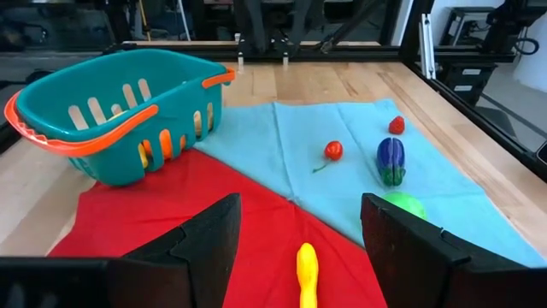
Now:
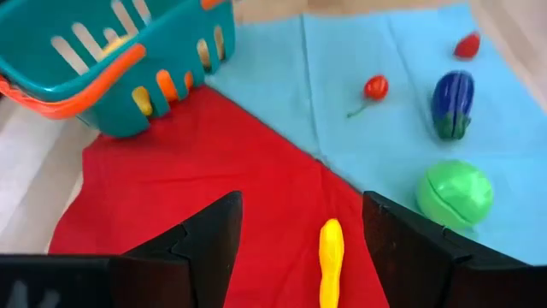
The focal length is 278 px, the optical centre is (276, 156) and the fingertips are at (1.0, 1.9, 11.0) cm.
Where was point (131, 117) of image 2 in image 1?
[132, 166]
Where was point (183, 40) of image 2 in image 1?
[185, 108]
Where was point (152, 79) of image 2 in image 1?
[156, 136]
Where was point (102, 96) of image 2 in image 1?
[118, 141]
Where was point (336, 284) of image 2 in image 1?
[314, 297]
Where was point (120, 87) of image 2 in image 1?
[132, 137]
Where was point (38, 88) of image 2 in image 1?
[59, 131]
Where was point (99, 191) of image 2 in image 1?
[91, 227]
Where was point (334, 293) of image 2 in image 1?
[313, 304]
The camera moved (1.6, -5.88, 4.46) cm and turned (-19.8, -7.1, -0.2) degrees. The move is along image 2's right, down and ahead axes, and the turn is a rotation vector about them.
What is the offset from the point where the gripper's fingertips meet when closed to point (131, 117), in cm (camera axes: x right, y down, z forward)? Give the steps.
Same point in image 1: (132, 166)
Lens distortion: small
Corrected for the turn = (132, 166) rotated by (19.8, 7.1, 0.2) degrees = (168, 69)
Shift in y = 69 - 117 = -48 px
Pixels from centre = 69 - 156 = -87 px
Depth = (focal length × move down - pixels from centre × move ahead) / shift = (278 × (-5.88) - (-87) × 4.46) / (-48) = (-1634.64 - (-388.02)) / (-48) = -1246.62 / (-48) = 26.0 cm
Right of the camera ≈ -13.7 cm
Down from the camera ≈ -3.7 cm
Offset = (right, down, depth) - fingertips = (-13.7, -3.7, 26.0) - (1.0, 1.9, 11.0) = (-14.7, -5.6, 15.0) cm
Would the fingertips close on that exact spot? no
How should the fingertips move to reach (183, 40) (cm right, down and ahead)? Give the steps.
Same point in image 1: (185, 108)
Lens distortion: small
Corrected for the turn = (185, 108) rotated by (19.8, 7.1, 0.2) degrees = (213, 2)
Shift in y = 2 - 40 = -38 px
Pixels from centre = 2 - 156 = -154 px
Depth = (focal length × move down - pixels from centre × move ahead) / shift = (278 × (-5.88) - (-154) × 4.46) / (-38) = (-1634.64 - (-686.84)) / (-38) = -947.8 / (-38) = 24.9 cm
Right of the camera ≈ -8.4 cm
Down from the camera ≈ -10.5 cm
Offset = (right, down, depth) - fingertips = (-8.4, -10.5, 24.9) - (1.0, 1.9, 11.0) = (-9.4, -12.4, 13.9) cm
Would the fingertips close on that exact spot? no
